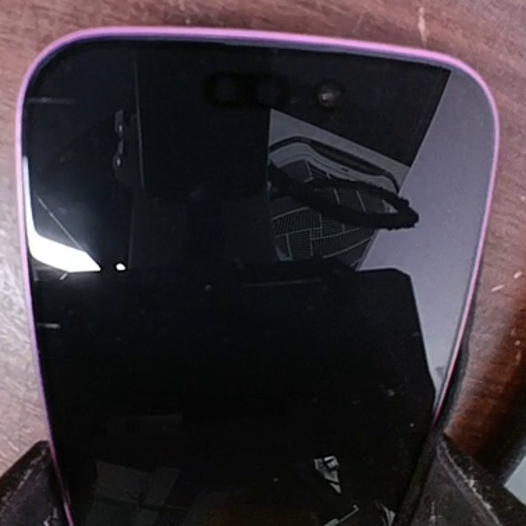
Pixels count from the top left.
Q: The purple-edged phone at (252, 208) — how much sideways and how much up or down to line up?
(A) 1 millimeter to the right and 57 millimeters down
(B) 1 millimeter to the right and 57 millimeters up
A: B
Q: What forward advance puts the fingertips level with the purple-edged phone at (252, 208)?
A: 8 millimeters
